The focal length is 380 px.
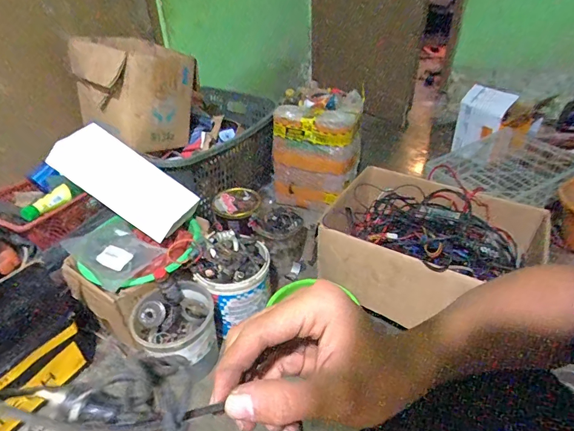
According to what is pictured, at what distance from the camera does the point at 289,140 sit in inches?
49.10

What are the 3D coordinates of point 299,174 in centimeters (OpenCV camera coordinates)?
(4.3, -14.2, 131.7)

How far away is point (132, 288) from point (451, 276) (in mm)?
681

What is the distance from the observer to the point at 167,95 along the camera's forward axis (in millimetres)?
1012

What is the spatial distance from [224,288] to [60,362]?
0.400m

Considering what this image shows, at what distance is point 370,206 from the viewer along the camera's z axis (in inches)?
39.73

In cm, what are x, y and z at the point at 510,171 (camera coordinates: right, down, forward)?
(81.8, -16.1, 139.0)

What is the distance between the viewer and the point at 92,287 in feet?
2.704

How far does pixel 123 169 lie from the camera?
3.108 feet

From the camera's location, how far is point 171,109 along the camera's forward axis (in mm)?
1040

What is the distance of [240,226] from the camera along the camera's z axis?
1.115m

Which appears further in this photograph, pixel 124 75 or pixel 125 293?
pixel 124 75

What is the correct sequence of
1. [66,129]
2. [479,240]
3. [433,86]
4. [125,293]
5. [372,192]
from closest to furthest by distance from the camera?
[125,293]
[479,240]
[372,192]
[66,129]
[433,86]

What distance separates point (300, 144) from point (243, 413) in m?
1.100

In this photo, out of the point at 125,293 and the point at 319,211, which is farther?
the point at 319,211

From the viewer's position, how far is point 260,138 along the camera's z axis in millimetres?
1275

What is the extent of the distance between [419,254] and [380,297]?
0.134 meters

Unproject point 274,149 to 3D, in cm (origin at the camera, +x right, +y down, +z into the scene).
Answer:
(-4.3, -22.6, 130.2)

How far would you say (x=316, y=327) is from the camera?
0.207 metres

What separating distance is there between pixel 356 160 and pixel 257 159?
1.127 feet

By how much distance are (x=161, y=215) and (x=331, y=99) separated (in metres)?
0.728

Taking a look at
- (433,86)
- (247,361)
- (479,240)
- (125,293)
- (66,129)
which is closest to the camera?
(247,361)

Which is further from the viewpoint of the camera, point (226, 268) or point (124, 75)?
point (124, 75)
